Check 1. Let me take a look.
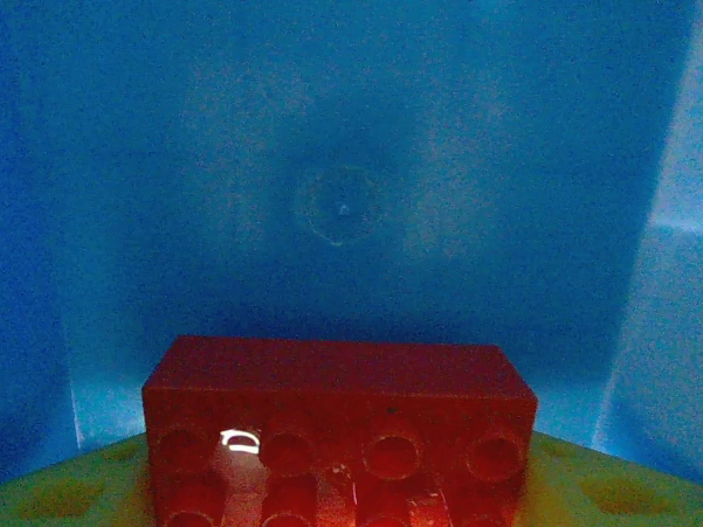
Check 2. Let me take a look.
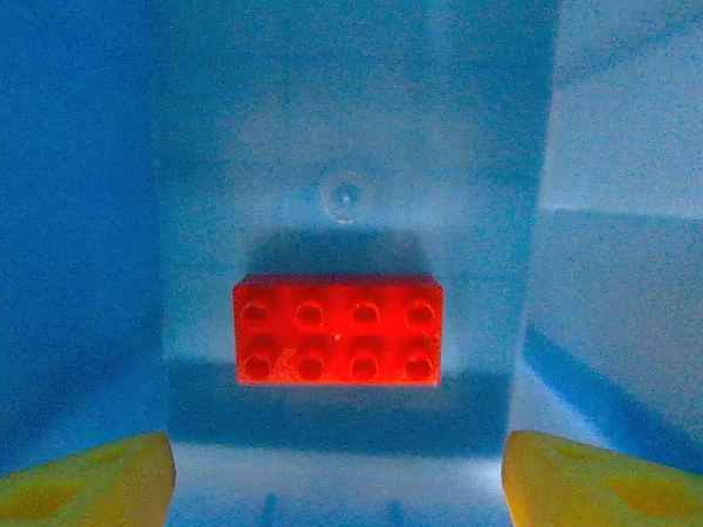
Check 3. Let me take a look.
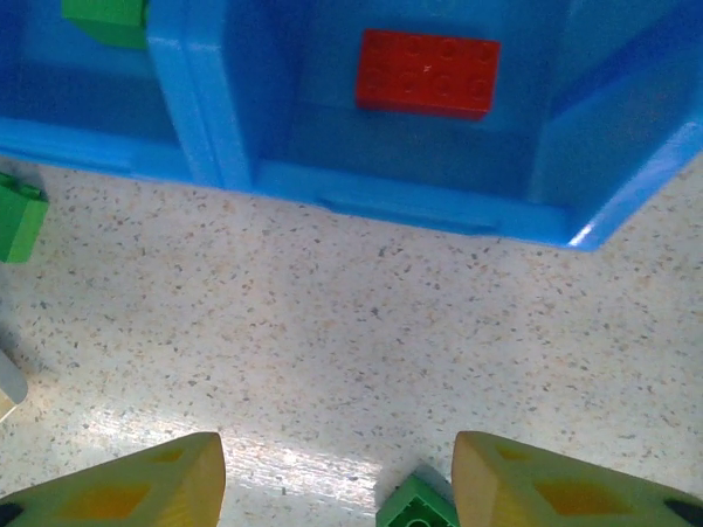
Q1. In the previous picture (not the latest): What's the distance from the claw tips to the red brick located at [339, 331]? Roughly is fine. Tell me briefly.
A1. It measures 2 inches.

